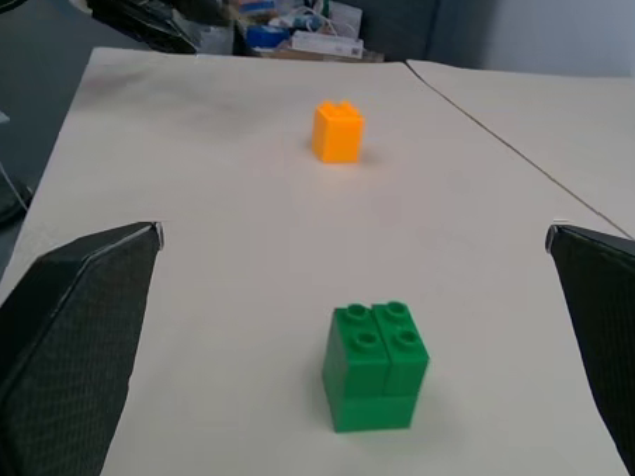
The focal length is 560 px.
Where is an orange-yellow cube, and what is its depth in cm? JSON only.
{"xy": [336, 122], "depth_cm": 41.7}
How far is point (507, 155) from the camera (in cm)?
50.0
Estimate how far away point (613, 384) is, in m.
0.080
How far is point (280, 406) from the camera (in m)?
0.223
